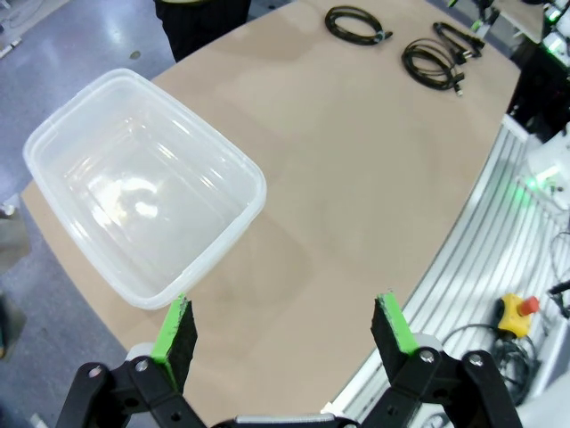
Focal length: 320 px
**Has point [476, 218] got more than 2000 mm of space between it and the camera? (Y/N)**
N

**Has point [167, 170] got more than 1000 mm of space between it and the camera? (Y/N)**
N

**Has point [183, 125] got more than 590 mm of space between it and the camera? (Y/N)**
N

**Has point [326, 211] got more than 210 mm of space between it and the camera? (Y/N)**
Y

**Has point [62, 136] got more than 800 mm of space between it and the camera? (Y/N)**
N

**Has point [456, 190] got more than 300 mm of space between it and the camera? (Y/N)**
Y

